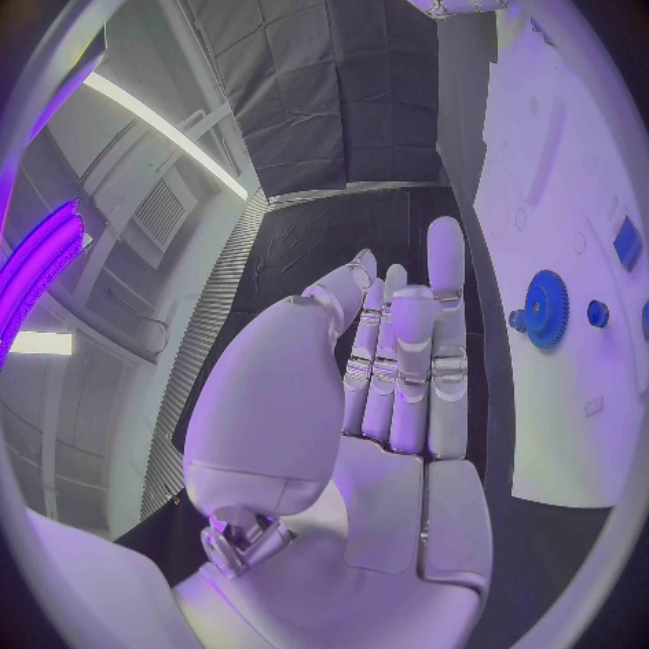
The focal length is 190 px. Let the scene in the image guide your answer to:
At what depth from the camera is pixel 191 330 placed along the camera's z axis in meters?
1.379

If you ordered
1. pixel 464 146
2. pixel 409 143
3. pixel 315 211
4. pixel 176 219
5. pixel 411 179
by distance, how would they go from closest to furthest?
1. pixel 464 146
2. pixel 409 143
3. pixel 411 179
4. pixel 315 211
5. pixel 176 219

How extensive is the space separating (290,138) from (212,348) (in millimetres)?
1176

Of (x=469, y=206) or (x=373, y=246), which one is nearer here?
(x=469, y=206)

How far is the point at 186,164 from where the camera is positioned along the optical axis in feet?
4.789

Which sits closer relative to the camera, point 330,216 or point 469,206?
point 469,206

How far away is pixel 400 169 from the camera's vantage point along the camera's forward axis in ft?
2.957

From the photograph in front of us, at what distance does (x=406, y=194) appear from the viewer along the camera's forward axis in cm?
89.1

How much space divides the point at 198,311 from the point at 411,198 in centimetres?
172.6

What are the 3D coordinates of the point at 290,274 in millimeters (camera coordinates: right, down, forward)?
(-187, -223, 1015)

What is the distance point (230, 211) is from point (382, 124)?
5.591 feet

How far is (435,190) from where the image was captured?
83.3 centimetres

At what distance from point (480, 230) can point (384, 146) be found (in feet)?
2.883

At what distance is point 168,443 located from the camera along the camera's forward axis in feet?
3.503

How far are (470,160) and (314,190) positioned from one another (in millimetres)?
1137

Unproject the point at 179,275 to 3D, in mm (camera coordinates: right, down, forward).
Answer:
(-1535, -418, 1609)

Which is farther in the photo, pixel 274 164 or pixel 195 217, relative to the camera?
pixel 195 217

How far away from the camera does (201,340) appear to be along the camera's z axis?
127.4 cm

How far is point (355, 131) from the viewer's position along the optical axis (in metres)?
0.809

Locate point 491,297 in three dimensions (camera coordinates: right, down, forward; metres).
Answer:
(0.262, -0.035, 0.223)

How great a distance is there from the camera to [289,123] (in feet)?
2.693

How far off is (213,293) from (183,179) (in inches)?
50.74

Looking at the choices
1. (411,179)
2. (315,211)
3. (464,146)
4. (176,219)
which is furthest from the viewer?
(176,219)
